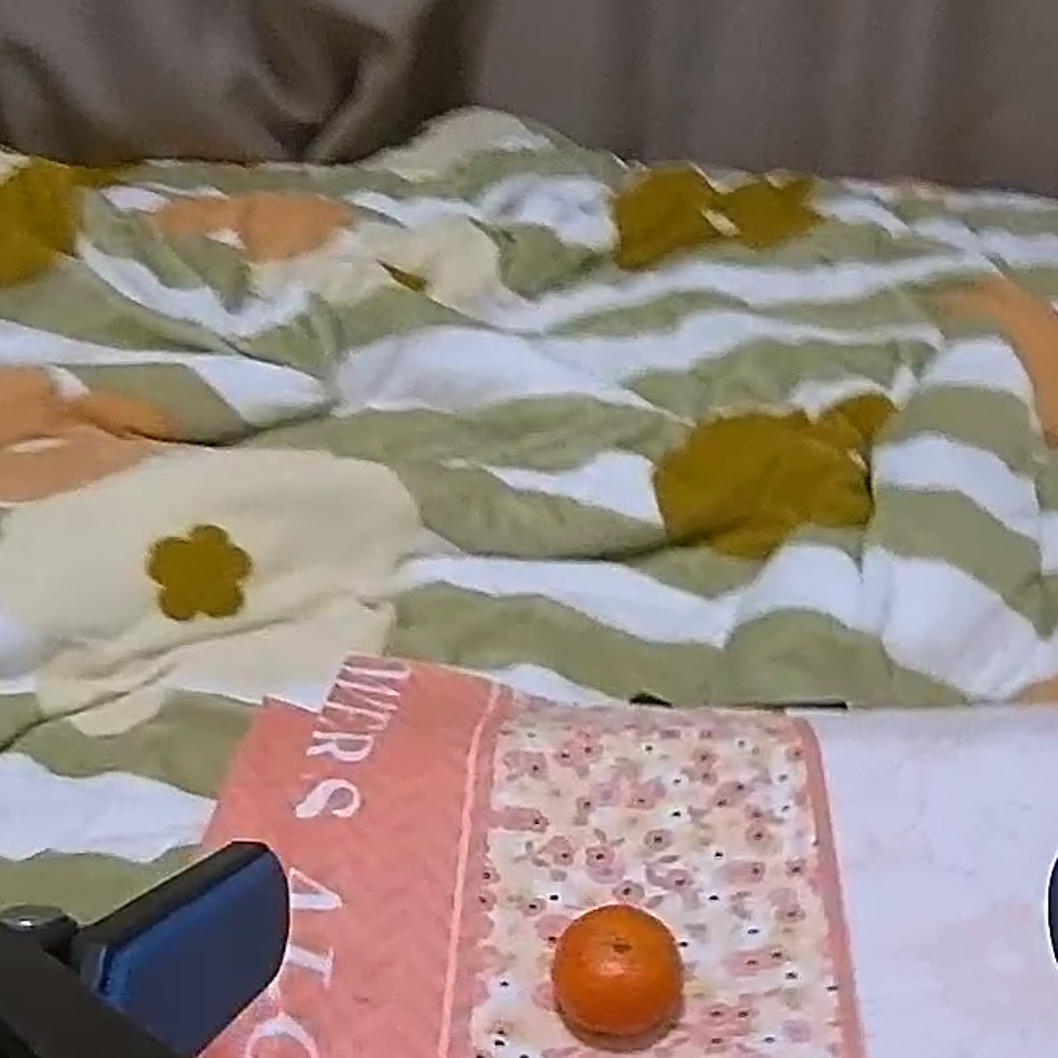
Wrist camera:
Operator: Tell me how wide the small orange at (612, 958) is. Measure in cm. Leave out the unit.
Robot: 3.4
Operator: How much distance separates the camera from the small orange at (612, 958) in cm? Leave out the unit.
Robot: 30.6
